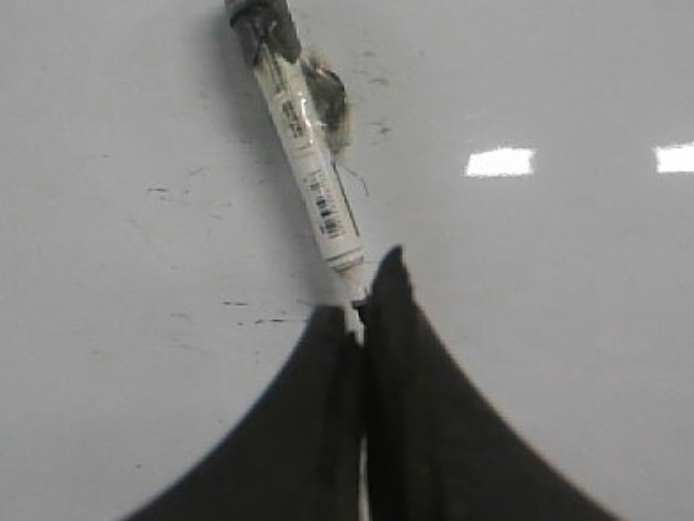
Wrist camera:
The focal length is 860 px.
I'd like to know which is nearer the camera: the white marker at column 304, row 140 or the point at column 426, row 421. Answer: The point at column 426, row 421
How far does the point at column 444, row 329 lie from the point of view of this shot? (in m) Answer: 0.323m
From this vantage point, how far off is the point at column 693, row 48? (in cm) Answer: 31.2cm
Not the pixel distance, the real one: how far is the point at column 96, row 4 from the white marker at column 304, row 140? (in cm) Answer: 10.2cm
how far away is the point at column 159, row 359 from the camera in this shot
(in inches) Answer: 12.9in
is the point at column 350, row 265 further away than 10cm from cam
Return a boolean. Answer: True
